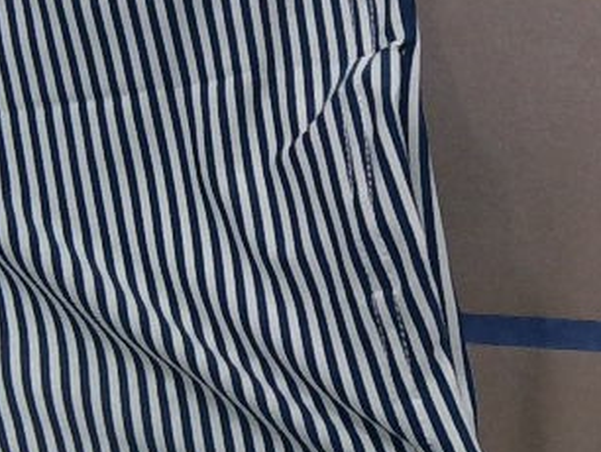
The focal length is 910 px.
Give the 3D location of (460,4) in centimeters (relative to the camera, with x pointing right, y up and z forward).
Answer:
(5.3, 7.3, 31.0)

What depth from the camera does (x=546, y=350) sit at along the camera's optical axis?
0.948 feet

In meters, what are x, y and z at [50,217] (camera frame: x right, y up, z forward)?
(-0.085, 0.003, 0.309)

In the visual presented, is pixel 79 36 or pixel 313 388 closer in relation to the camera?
pixel 313 388

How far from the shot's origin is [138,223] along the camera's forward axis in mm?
307

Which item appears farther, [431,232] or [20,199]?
[20,199]

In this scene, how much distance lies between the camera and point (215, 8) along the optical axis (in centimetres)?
30.9

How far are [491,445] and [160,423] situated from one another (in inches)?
4.23

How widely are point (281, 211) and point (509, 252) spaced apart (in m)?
0.075

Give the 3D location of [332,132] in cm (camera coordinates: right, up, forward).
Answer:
(1.0, 2.9, 29.2)

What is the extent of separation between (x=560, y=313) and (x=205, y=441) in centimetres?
12.1

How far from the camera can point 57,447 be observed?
0.295 metres

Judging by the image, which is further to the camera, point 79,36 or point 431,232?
point 79,36

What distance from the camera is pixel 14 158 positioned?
1.033 feet

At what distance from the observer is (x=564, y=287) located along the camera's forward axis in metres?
0.291

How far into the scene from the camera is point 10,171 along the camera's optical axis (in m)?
0.314

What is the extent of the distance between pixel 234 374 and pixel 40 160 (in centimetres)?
10.3

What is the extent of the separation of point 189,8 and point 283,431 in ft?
0.466

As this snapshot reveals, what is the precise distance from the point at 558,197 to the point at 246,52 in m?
0.112

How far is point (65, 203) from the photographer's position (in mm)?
310

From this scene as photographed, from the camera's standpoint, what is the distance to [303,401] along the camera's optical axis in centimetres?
28.2
